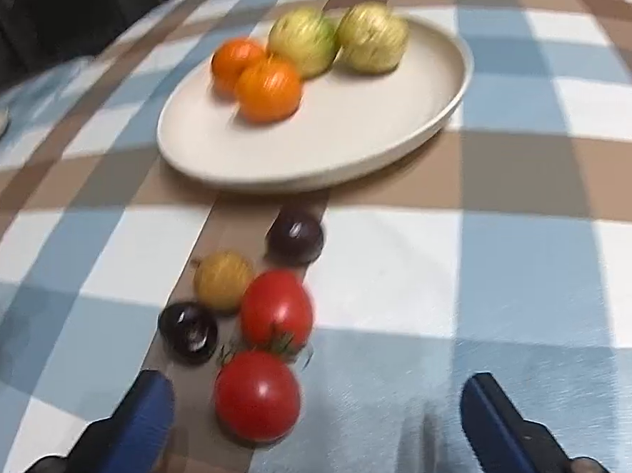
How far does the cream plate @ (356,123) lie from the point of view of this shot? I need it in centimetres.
The cream plate @ (356,123) has a depth from the camera of 25.9 cm.

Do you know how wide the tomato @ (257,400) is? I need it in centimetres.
The width across the tomato @ (257,400) works out to 3.1 cm.

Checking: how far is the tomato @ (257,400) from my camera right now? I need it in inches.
Seen from the camera, the tomato @ (257,400) lies at a depth of 5.7 in.

